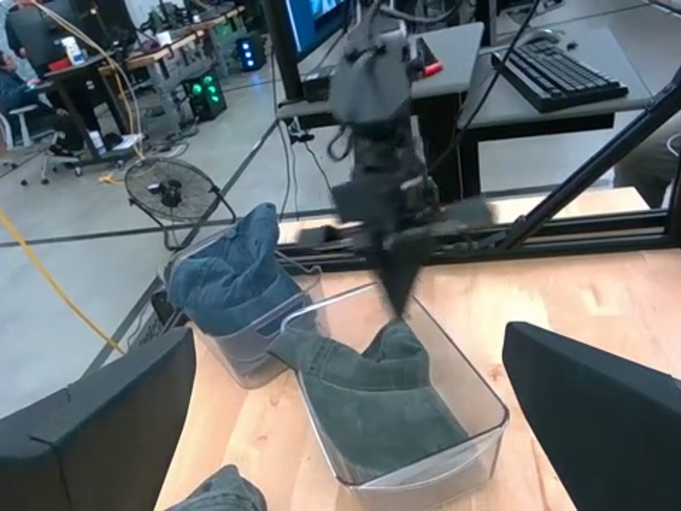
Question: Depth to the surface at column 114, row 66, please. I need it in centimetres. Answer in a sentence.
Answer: The surface at column 114, row 66 appears at a camera distance of 407.3 centimetres.

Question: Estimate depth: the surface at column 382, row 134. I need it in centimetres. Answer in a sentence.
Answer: The surface at column 382, row 134 has a depth from the camera of 38.5 centimetres.

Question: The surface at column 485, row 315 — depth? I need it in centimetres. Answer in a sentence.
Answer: The camera sees the surface at column 485, row 315 at a depth of 62.9 centimetres.

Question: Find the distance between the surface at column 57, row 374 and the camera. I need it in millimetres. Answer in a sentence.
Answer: From where the picture was taken, the surface at column 57, row 374 is about 2044 millimetres away.

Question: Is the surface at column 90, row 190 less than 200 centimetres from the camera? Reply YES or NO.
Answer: NO

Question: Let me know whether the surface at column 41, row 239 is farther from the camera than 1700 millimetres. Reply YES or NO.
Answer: YES

